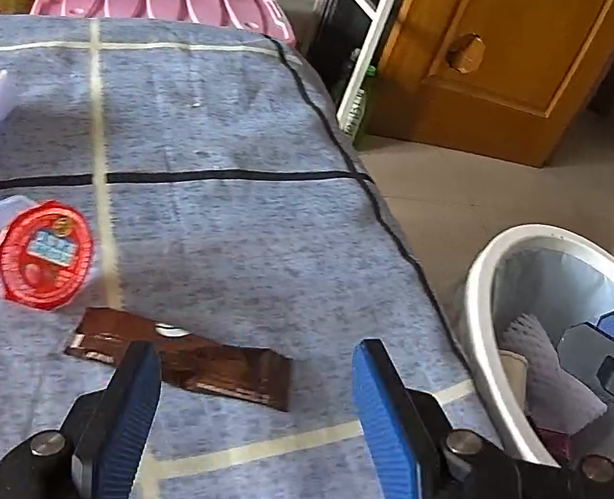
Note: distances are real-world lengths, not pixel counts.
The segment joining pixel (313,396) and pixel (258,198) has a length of 4.7 inches.
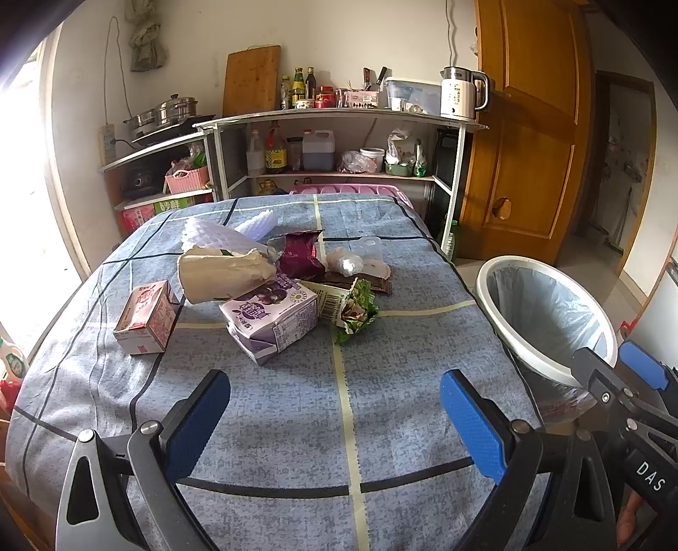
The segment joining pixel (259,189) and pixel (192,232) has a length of 48.8 inches.
